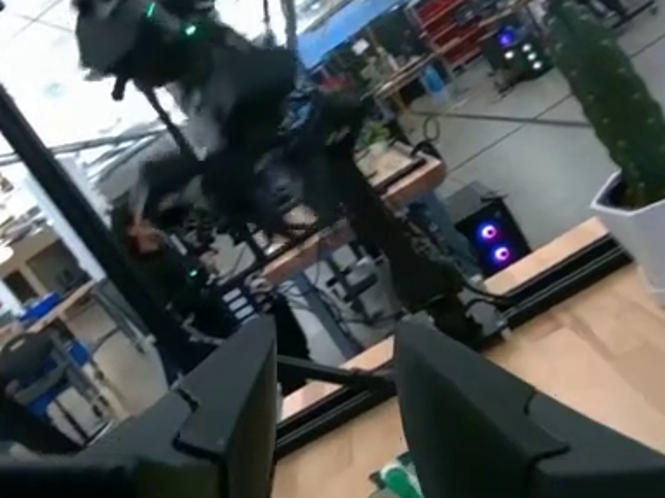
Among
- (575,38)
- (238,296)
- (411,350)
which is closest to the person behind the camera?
(411,350)

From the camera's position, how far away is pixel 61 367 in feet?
13.241

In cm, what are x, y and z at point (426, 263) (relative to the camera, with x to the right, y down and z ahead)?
(12.5, 2.0, 77.0)

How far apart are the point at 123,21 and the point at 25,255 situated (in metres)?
5.472

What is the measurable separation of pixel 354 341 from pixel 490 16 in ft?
16.575

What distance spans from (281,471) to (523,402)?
2.724 ft

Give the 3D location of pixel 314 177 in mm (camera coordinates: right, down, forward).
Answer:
(-15, -55, 429)

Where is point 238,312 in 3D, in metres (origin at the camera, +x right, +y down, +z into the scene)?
(-0.383, 0.253, 2.232)

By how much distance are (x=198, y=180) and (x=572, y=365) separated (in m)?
0.507

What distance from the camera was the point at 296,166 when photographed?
0.416 m

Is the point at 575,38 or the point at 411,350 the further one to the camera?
the point at 575,38

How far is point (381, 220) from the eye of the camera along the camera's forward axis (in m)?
0.722

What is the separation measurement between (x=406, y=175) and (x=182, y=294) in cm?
103.0

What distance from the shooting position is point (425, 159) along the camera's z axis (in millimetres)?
2195

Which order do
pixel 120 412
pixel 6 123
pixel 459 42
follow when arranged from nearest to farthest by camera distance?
pixel 6 123, pixel 120 412, pixel 459 42

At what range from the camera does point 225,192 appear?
401mm

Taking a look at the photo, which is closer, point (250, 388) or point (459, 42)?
point (250, 388)

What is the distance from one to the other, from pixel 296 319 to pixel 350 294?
1110 mm

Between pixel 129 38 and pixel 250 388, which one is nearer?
pixel 250 388

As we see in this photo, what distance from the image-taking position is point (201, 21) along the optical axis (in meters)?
0.399

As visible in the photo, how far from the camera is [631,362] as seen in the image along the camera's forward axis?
629 millimetres

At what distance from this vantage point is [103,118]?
16.054 feet

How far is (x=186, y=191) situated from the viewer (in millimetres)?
393
